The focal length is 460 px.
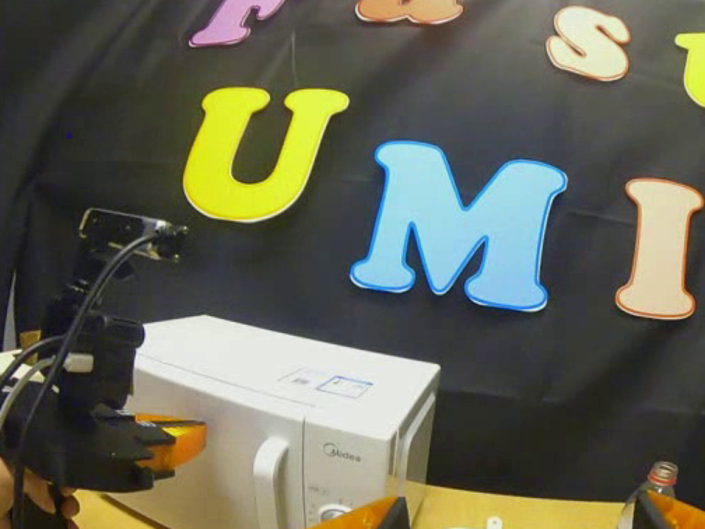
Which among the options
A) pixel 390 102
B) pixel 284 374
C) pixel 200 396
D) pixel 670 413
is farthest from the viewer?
pixel 390 102

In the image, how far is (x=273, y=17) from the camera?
93.9 cm

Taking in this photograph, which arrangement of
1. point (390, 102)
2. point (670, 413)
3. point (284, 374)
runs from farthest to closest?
point (390, 102)
point (670, 413)
point (284, 374)

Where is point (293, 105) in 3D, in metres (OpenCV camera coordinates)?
(-0.146, -0.364, 0.882)

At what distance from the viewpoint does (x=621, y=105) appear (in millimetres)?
735

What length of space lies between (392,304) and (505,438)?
1.117 feet

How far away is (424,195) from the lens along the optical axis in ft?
2.606

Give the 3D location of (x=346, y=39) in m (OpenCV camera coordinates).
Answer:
(-0.062, -0.552, 0.888)

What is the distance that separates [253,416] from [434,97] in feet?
2.361

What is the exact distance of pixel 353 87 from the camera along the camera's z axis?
863mm

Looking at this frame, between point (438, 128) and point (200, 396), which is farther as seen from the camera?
point (438, 128)

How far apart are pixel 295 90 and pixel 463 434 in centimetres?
83.7

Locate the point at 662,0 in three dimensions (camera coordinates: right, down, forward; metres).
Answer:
(0.663, -0.809, 0.759)

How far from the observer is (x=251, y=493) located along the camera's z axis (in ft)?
1.252

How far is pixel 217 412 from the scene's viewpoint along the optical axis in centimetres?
38.8

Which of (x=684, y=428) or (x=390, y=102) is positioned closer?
(x=684, y=428)

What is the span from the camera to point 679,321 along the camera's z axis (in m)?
0.641

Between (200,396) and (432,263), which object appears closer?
(200,396)

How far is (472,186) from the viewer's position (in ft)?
2.554

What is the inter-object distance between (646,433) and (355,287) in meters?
0.614

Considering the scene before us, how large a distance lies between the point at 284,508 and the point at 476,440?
468 millimetres

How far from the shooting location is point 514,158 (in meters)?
0.768

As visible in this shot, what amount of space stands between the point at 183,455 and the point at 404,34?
92.6 centimetres
